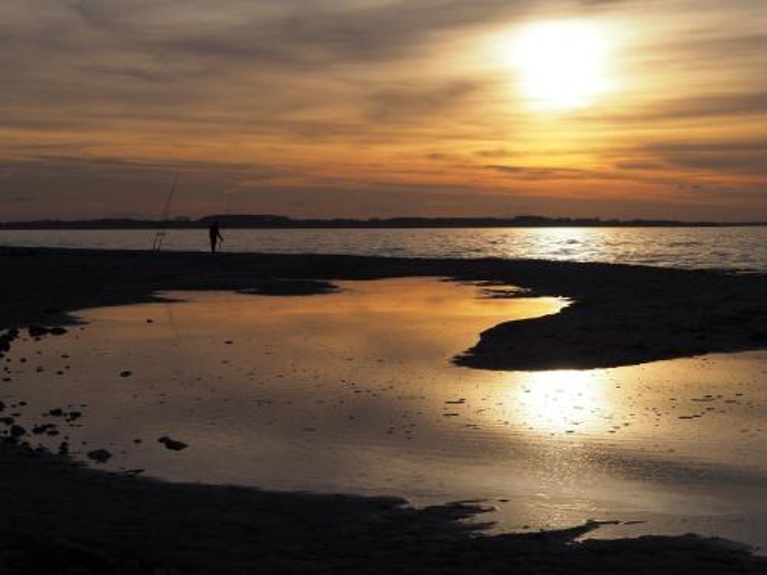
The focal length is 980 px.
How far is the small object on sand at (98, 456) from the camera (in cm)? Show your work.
Endpoints: (86, 455), (112, 455)
True size ~ 31.2 cm
Size in the image = 112 - 86 = 26 px
Depth = focal length * true size / size in the image = 980 * 31.2 / 26 = 1176.0 cm
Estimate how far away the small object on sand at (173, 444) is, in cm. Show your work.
Endpoints: (158, 438), (185, 448)
True size ~ 38.0 cm
Size in the image = sqrt((185 - 158)**2 + (448 - 438)**2) = 29 px
Depth = focal length * true size / size in the image = 980 * 38.0 / 29 = 1284.1 cm
